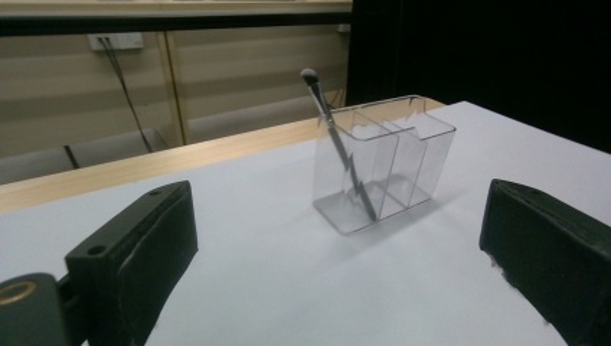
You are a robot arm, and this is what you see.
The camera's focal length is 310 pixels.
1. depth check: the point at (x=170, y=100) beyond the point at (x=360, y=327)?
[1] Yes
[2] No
[1]
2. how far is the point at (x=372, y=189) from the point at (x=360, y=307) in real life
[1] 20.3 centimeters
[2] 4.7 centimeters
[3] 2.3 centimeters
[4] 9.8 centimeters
[4]
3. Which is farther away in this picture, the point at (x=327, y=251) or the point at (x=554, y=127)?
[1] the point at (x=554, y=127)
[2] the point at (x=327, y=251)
[1]
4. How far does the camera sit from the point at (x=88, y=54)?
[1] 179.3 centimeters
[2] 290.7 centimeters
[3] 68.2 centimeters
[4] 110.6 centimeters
[4]
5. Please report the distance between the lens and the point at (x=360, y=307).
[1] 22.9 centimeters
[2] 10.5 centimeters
[1]
